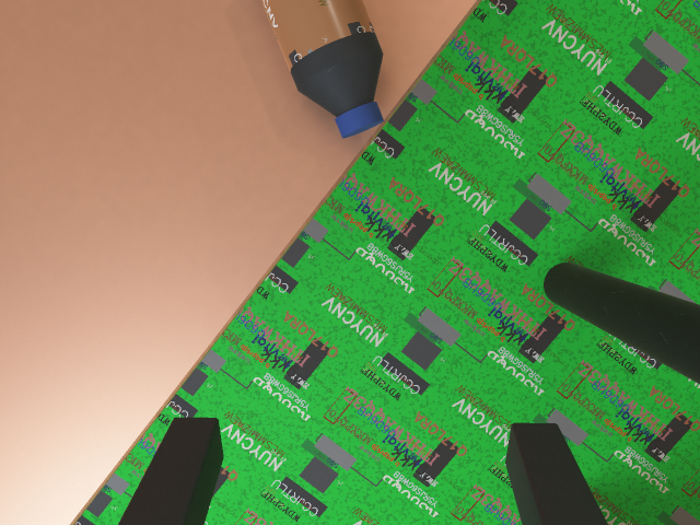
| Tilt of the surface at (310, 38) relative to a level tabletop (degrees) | 21° |
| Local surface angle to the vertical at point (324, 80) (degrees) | 47° |
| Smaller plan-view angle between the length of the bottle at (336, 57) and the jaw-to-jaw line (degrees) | 67° |
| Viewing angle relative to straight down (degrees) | 7° |
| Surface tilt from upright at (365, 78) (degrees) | 41° |
